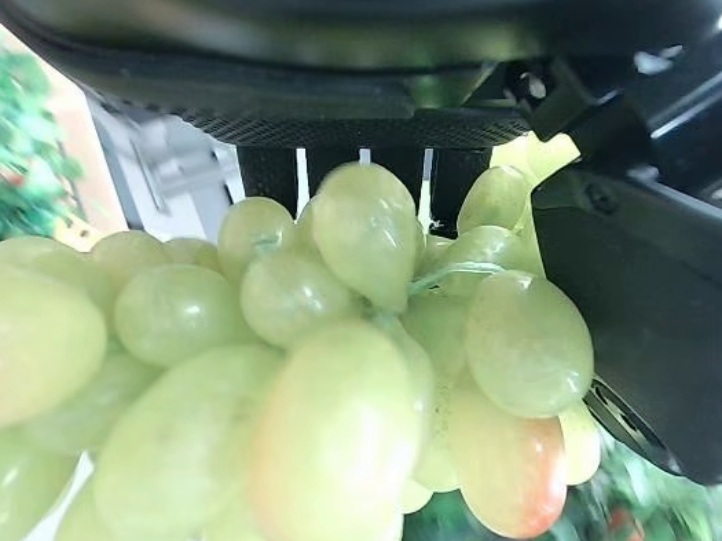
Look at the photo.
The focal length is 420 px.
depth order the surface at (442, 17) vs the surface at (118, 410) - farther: The surface at (118, 410).
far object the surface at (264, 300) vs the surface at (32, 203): The surface at (32, 203).
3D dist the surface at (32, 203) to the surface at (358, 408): 24.3 inches.
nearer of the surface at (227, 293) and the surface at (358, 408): The surface at (358, 408).
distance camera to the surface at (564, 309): 3.0 inches.
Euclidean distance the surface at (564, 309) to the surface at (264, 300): 2.2 inches.
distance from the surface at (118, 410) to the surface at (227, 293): 1.2 inches.
